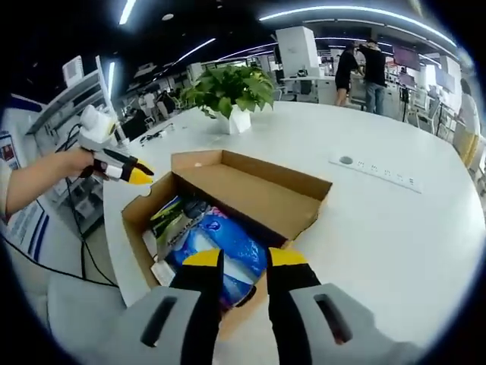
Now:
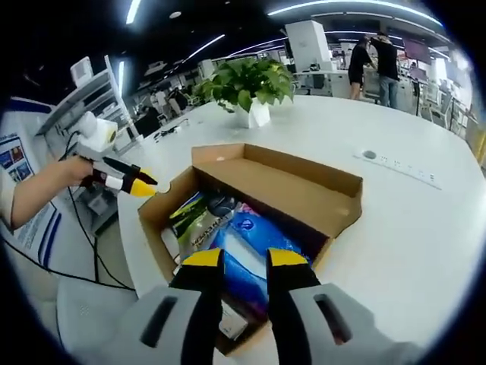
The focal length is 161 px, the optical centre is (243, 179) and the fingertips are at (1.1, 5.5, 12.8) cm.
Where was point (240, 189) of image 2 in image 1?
[211, 194]
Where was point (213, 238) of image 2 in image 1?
[185, 237]
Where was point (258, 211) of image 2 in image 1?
[226, 213]
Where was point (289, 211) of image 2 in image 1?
[254, 214]
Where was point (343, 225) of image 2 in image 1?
[303, 227]
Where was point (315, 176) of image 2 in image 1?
[287, 182]
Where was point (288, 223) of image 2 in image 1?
[252, 225]
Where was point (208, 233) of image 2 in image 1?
[181, 234]
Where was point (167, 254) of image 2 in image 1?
[147, 254]
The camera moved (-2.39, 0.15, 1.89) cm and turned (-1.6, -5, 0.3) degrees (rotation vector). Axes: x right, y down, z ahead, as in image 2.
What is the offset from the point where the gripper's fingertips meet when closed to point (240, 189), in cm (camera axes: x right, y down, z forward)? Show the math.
Match in image 1: (211, 194)
Lens distortion: too large to triangulate
Depth by eye: about 23.0 cm
Right of the camera = (x - centre x) * depth / focal length = (240 - 243) * 23.0 / 161 = -0.4 cm
Down from the camera = (y - centre y) * depth / focal length = (189 - 179) * 23.0 / 161 = 1.4 cm
Offset = (right, down, depth) - fingertips = (-0.4, 1.4, 23.0) - (1.1, 5.5, 12.8) = (-1.5, -4.1, 10.2) cm
Would closing now pinch that exact spot? no
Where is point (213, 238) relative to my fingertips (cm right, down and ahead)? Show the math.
Match in image 1: (185, 237)
Lens distortion: too large to triangulate
Depth by eye: about 19.0 cm
Right of the camera: about -3.8 cm
Down from the camera: about 7.4 cm
Offset = (right, down, depth) - fingertips = (-3.8, 7.4, 19.0) - (1.1, 5.5, 12.8) = (-4.9, 1.9, 6.2) cm
Would closing now pinch that exact spot? no
